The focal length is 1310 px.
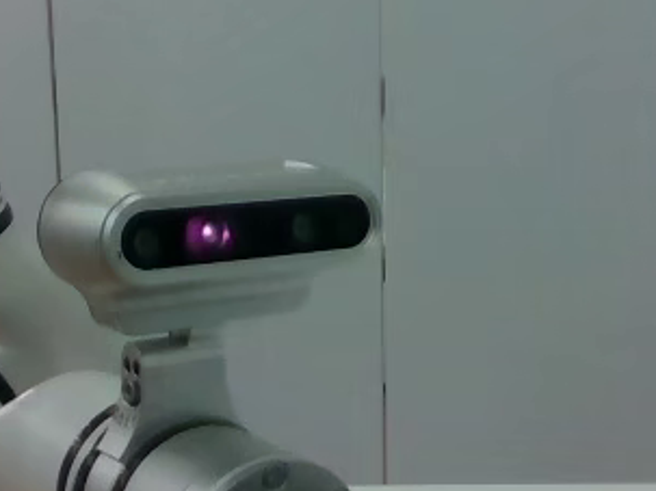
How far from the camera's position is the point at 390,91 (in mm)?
1384

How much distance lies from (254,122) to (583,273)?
388mm

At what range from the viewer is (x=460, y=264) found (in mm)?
1405

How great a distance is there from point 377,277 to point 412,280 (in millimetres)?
38

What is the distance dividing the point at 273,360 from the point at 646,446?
41.7 centimetres

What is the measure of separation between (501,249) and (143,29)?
1.470ft

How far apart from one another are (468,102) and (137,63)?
14.03 inches

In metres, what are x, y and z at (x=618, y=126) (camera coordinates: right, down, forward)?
(0.303, -0.124, 1.361)

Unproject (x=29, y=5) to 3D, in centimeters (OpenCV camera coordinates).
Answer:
(-31.8, -25.6, 141.0)

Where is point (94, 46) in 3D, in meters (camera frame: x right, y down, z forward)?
(-0.250, -0.213, 1.411)

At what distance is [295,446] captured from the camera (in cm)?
147.0

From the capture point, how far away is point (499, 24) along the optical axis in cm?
136.0

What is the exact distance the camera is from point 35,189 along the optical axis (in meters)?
1.45

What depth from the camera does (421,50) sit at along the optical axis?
137.4cm

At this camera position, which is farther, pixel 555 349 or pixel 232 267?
pixel 555 349

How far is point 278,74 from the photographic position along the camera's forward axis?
1394 millimetres

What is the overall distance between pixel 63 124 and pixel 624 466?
715 mm

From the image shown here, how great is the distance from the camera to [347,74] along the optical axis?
138.6 cm

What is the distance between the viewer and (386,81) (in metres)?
1.38
